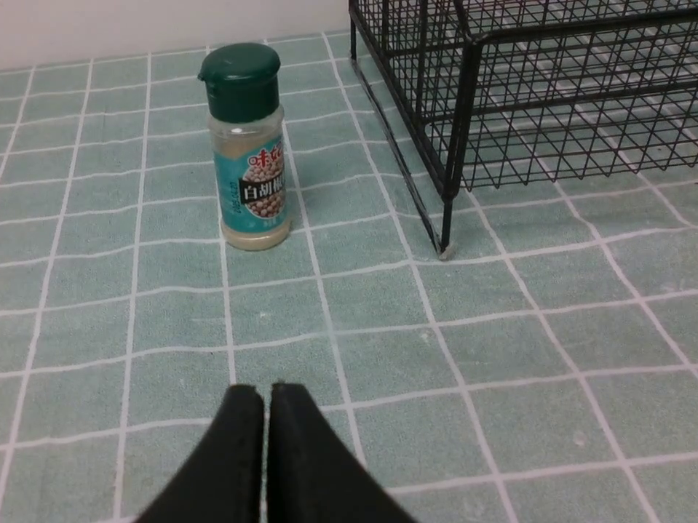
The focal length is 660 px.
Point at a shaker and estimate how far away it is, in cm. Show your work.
Pixel: (248, 145)
Edge pixels: (237, 43), (249, 250)
Size in pixels = sqrt((249 - 237)**2 + (250 - 43)**2) = 207 px
Physical size ~ 10.6 cm
Depth = focal length * physical size / size in pixels = 660 * 10.6 / 207 = 33.8 cm
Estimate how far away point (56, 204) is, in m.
0.399
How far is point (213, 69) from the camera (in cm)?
29.5
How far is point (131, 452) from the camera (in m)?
0.265
